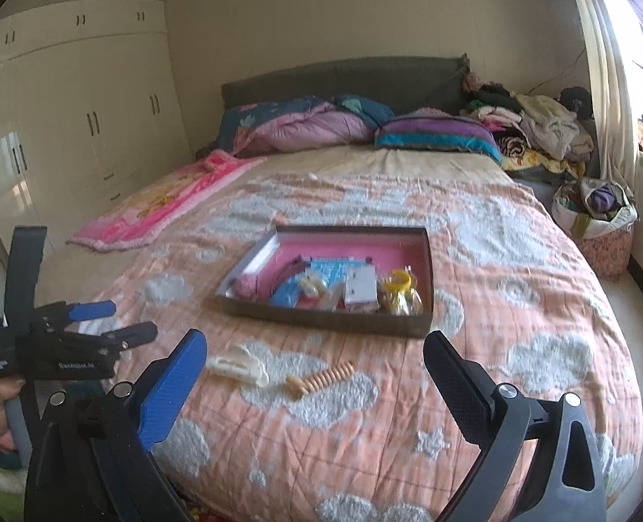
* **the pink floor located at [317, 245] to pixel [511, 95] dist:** 77.5 inches
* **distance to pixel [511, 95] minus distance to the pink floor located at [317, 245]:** 30.6 inches
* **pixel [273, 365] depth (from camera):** 12.3 inches
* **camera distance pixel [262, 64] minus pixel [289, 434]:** 69.2 inches
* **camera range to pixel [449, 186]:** 28.1 inches
